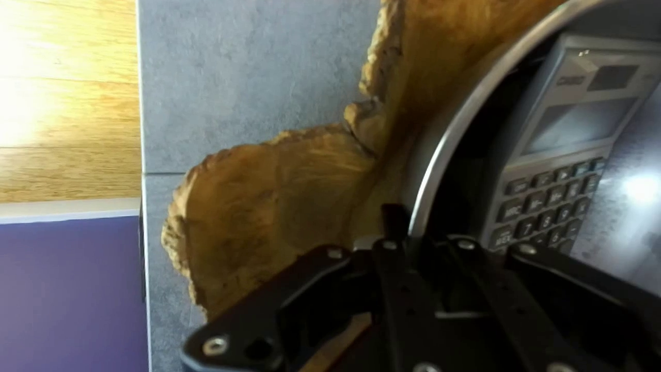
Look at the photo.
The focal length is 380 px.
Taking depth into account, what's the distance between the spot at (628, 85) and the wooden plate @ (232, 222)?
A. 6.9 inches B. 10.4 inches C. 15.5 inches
A.

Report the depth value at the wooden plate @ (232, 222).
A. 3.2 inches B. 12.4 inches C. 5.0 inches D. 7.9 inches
C.

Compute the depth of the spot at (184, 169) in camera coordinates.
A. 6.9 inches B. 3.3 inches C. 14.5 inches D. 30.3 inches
A.

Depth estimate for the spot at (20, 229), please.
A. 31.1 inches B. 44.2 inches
A.

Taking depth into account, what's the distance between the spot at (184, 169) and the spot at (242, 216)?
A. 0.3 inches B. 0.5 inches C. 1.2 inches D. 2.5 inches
D.

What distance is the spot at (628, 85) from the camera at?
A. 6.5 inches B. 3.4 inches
A.

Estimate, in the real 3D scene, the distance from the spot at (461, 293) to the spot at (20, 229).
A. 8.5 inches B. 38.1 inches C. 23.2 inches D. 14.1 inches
B.

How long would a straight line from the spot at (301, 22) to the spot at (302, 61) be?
0.7 inches

